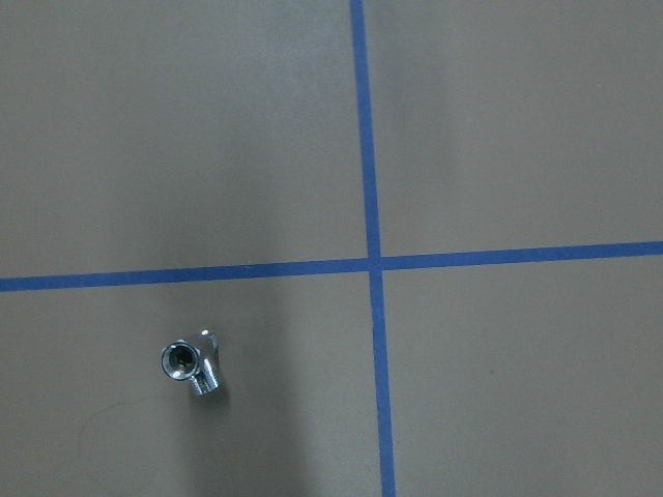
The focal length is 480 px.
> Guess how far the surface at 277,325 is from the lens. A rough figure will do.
36 centimetres.
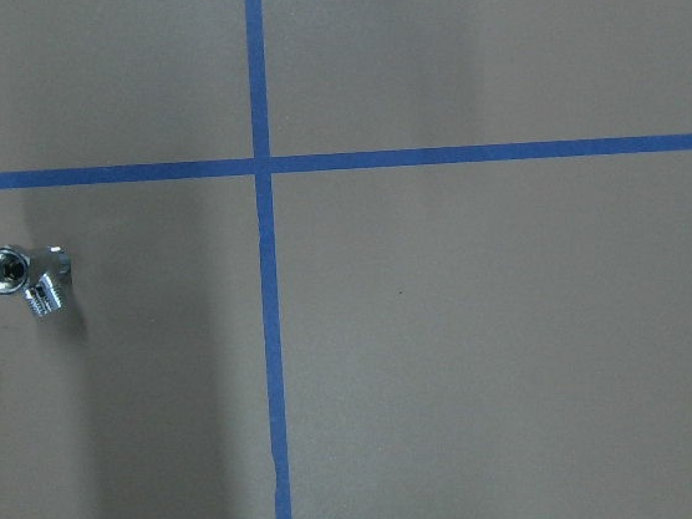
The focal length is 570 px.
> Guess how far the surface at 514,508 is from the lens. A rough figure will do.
38 centimetres.
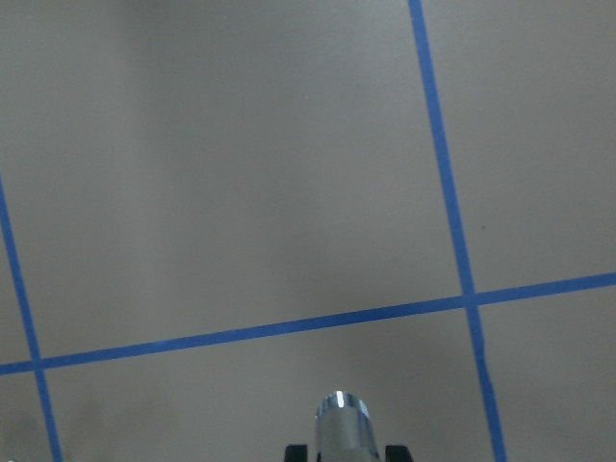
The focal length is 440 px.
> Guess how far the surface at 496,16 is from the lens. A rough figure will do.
35 centimetres.
